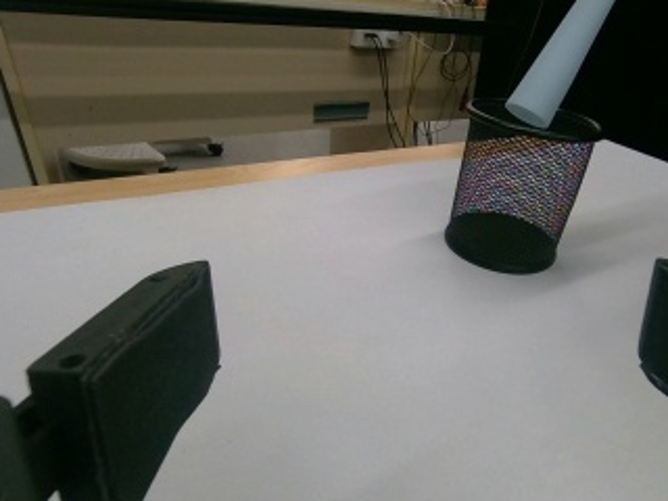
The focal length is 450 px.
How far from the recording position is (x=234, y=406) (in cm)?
19.9

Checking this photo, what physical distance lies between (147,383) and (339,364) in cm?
15.8

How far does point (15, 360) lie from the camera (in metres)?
0.219

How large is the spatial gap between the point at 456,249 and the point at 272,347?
155 millimetres

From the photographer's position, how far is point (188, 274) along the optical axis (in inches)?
3.46

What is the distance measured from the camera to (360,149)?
1.894m

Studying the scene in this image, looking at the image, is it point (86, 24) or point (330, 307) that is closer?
point (330, 307)

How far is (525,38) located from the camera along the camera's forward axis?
50.58 inches

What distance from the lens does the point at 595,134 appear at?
268 mm

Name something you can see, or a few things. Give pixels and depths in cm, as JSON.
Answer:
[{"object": "cup", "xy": [520, 193], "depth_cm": 27.5}]

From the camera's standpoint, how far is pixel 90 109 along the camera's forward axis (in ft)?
4.127

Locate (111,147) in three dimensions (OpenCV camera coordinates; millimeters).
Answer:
(-856, -401, 1844)

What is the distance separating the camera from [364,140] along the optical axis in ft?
6.009

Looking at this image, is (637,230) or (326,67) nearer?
(637,230)

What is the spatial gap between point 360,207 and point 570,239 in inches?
6.80

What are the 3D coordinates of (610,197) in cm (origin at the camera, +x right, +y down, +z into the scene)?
(27.6, -5.3, 42.6)

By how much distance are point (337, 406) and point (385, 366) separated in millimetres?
34
